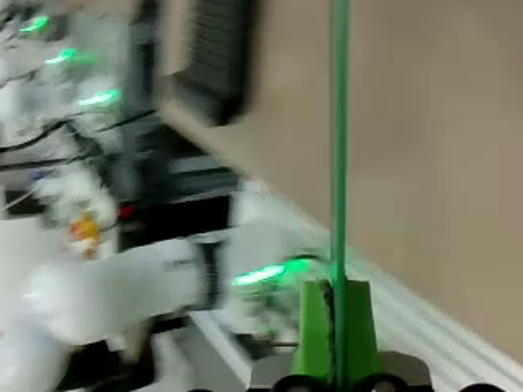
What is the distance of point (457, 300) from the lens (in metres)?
0.44

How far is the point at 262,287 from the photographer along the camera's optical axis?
3.020ft

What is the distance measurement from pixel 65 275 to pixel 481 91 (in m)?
0.62

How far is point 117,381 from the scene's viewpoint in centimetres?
246.5

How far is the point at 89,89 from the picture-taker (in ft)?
5.99

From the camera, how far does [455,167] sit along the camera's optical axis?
422 millimetres

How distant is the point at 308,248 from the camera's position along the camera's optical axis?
0.90 m

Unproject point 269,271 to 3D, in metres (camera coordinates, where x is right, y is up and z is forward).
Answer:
(0.012, -0.120, 0.924)

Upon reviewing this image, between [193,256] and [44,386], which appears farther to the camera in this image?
[193,256]

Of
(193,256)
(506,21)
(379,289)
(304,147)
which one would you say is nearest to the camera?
(506,21)

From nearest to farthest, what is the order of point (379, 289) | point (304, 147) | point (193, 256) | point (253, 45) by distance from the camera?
point (304, 147)
point (253, 45)
point (379, 289)
point (193, 256)

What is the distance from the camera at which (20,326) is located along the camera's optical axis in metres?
0.76

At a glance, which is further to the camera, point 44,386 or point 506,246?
point 44,386

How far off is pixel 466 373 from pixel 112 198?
1.55 metres

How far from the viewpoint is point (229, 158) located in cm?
76.0

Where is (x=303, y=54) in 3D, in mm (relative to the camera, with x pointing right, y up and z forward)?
(42, 145, 586)

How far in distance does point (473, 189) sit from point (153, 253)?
0.58 meters

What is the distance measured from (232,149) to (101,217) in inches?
56.44

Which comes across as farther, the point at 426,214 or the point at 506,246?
the point at 426,214

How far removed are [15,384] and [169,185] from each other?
5.169 ft

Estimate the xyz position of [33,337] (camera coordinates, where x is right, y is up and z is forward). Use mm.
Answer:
(-319, -199, 756)

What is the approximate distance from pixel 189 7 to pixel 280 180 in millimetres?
307

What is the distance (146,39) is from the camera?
68.90 inches
